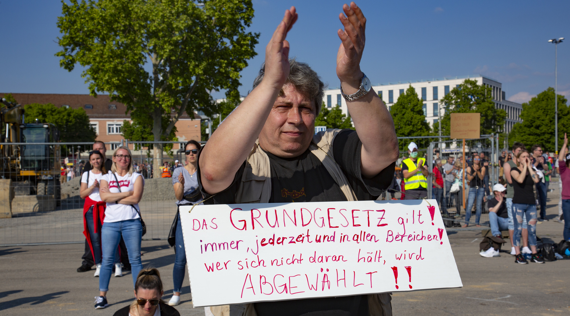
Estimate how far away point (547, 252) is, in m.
7.160
